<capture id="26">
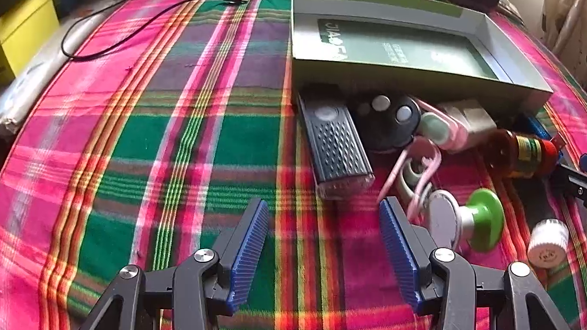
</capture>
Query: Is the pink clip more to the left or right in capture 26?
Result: right
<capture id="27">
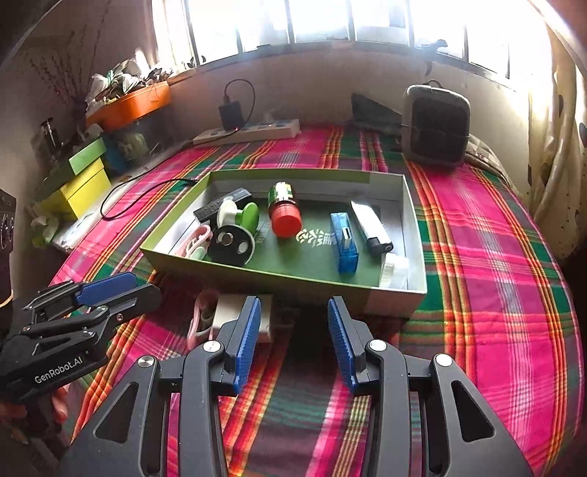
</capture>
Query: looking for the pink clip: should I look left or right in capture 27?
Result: left
